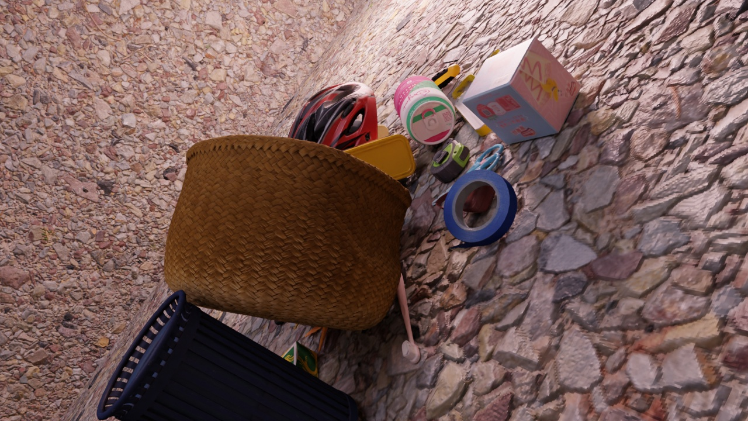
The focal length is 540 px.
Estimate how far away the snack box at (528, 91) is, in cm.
67.9
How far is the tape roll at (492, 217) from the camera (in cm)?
63.8
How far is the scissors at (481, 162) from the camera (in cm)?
75.7
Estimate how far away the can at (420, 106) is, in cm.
94.1
